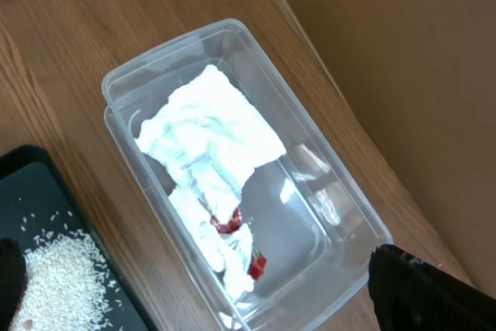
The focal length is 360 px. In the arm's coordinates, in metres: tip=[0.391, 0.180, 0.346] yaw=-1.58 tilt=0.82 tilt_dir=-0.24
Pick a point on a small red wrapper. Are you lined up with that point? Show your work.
Small red wrapper: pixel (257, 265)
Going straight down, the gripper lands at: (125, 256)
Offset right in the picture ~ 0.147 m
Offset up in the picture ~ -0.008 m
Picture right, in the arm's axes = (cos(yaw), sin(yaw)) = (cos(-1.58), sin(-1.58)) = (-0.009, -1.000)
Picture up, in the arm's axes = (-sin(yaw), cos(yaw)) = (1.000, -0.009)
Move = offset right * picture right + offset up * picture up = 0.147 * (-0.009, -1.000) + (-0.008) * (1.000, -0.009) = (-0.009, -0.147) m
Target = tip + move = (0.391, 0.180) + (-0.009, -0.147) = (0.382, 0.033) m
Distance to move = sqrt((-0.009)**2 + (-0.147)**2) = 0.147 m
Lined up (within 0.02 m)? 0.147 >= 0.02, so no
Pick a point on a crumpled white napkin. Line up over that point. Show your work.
Crumpled white napkin: pixel (203, 130)
Going straight down, the gripper lands at: (125, 256)
Offset right in the picture ~ 0.083 m
Offset up in the picture ~ 0.150 m
Picture right, in the arm's axes = (cos(yaw), sin(yaw)) = (cos(-1.58), sin(-1.58)) = (-0.009, -1.000)
Picture up, in the arm's axes = (-sin(yaw), cos(yaw)) = (1.000, -0.009)
Move = offset right * picture right + offset up * picture up = 0.083 * (-0.009, -1.000) + 0.150 * (1.000, -0.009) = (0.149, -0.084) m
Target = tip + move = (0.391, 0.180) + (0.149, -0.084) = (0.540, 0.096) m
Distance to move = sqrt(0.149**2 + (-0.084)**2) = 0.171 m
Lined up before the move (within 0.02 m)? 0.171 >= 0.02, so no
